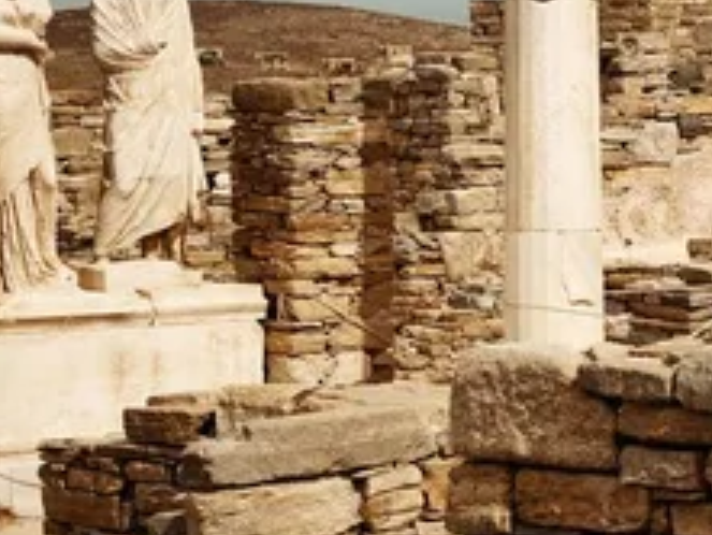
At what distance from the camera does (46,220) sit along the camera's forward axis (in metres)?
13.2

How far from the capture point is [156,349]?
526 inches

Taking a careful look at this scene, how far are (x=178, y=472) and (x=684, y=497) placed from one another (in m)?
2.15

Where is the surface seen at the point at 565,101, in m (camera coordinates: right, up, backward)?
(1.01, 0.80, -10.08)

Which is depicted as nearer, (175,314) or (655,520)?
(655,520)

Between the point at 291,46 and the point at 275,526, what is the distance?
99.4 feet

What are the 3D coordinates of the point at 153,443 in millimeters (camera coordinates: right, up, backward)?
(-704, -609, -7447)

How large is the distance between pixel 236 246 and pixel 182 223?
1.90 meters

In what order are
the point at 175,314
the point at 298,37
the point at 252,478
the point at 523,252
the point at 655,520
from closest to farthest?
the point at 655,520 < the point at 252,478 < the point at 523,252 < the point at 175,314 < the point at 298,37

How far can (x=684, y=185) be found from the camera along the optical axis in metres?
16.3

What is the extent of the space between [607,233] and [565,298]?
555cm

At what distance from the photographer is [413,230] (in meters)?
15.4

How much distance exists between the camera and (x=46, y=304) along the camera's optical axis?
12.8 metres

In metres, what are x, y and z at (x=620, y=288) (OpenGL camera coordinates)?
(1.62, -0.13, -12.82)

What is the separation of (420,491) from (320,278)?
323 inches

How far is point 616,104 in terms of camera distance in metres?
16.2

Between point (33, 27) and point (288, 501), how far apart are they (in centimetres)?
651

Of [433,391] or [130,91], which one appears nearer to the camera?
[433,391]

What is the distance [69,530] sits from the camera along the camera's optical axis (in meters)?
7.84

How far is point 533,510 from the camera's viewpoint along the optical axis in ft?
18.8

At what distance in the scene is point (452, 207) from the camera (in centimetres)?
1518

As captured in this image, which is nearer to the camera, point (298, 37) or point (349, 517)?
point (349, 517)

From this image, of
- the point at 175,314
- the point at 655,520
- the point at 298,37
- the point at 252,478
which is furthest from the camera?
the point at 298,37
